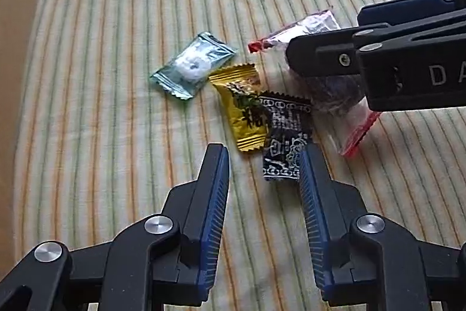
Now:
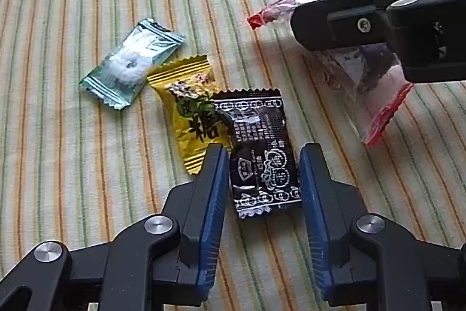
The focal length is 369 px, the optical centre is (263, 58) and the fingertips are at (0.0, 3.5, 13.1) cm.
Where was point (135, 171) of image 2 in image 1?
[197, 148]
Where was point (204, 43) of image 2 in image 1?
[251, 55]
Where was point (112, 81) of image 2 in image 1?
[178, 78]
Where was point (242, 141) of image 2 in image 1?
[283, 128]
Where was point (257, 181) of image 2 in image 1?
[283, 159]
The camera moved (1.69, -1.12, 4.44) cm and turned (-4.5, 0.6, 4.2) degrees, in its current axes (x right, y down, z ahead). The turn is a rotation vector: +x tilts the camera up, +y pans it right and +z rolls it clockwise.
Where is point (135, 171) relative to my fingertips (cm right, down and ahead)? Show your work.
In image 1: (197, 148)
Lens distortion: too large to triangulate
Depth ≈ 12.6 cm
Right of the camera ≈ -4.7 cm
Down from the camera ≈ 4.2 cm
From the fingertips = (right, down, depth) - fingertips = (-4.7, 4.2, 12.6) - (0.0, 3.5, 13.1) = (-4.7, 0.7, -0.5) cm
If I closed now, would that point be between the fingertips? maybe
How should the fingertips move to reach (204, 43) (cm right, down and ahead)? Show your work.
In image 1: (251, 55)
Lens distortion: small
Corrected for the turn = (251, 55) rotated by (4.5, -0.6, -4.2) degrees = (246, 27)
Parallax in x = 246 - 204 = 42 px
Pixels from centre = 246 - 263 = -17 px
Depth = (focal length × move right - pixels from centre × move ahead) / parallax = (369 × 1.69 - (-17) × 4.44) / 42 = (623.61 - (-75.48)) / 42 = 699.09 / 42 = 16.6 cm
Right of the camera = (x - centre x) × depth / focal length = (204 - 263) × 16.6 / 369 = -2.7 cm
Down from the camera = (y - centre y) × depth / focal length = (43 - 58) × 16.6 / 369 = -0.7 cm
From the fingertips = (right, down, depth) - fingertips = (-2.7, -0.7, 16.6) - (0.0, 3.5, 13.1) = (-2.7, -4.2, 3.5) cm
If I closed now, would that point be between the fingertips? no
